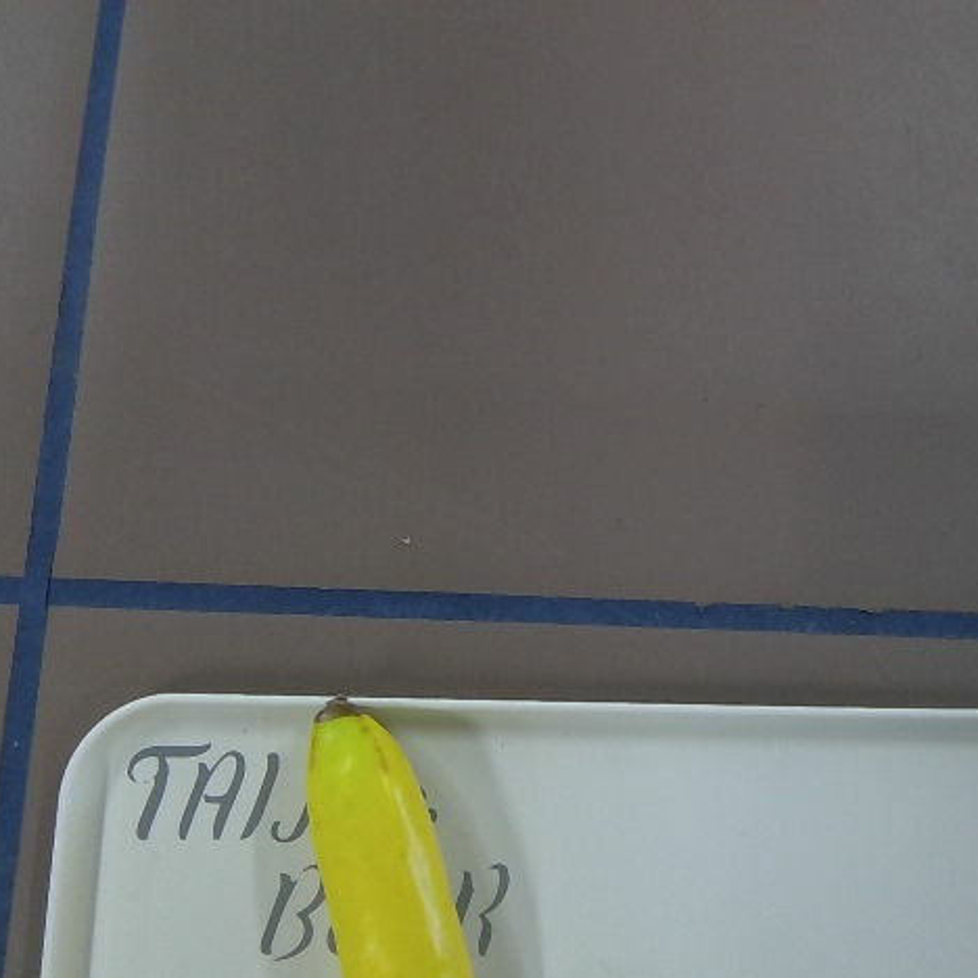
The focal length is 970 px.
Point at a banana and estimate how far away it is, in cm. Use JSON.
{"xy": [379, 855], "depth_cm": 29.7}
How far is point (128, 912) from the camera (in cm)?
31.9
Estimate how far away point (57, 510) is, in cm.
34.5
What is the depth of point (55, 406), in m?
0.352
